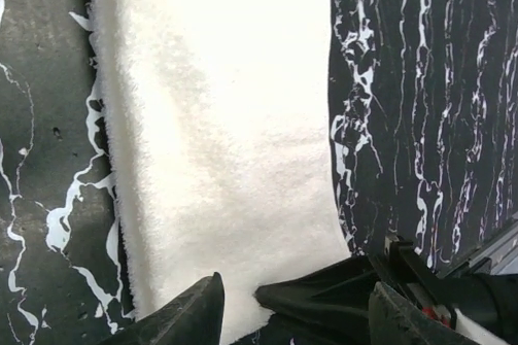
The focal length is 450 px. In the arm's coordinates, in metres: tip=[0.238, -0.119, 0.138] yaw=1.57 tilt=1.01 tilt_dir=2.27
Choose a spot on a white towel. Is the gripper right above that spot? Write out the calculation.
White towel: at (214, 39)
Going straight down, the gripper lands at: (110, 216)
Offset right in the picture ≈ 0.060 m
Offset up in the picture ≈ 0.086 m
Picture right, in the arm's axes = (cos(yaw), sin(yaw)) = (cos(1.57), sin(1.57)) = (0.001, 1.000)
Picture up, in the arm's axes = (-sin(yaw), cos(yaw)) = (-1.000, 0.001)
Move = offset right · picture right + offset up · picture up = 0.060 · (0.001, 1.000) + 0.086 · (-1.000, 0.001) = (-0.086, 0.060) m
Goal = tip + move = (0.238, -0.119) + (-0.086, 0.060) = (0.152, -0.059) m
Length of the move = √((-0.086)² + 0.060²) = 0.105 m
Lined up (within 0.02 m)? 0.105 ≥ 0.02, so no
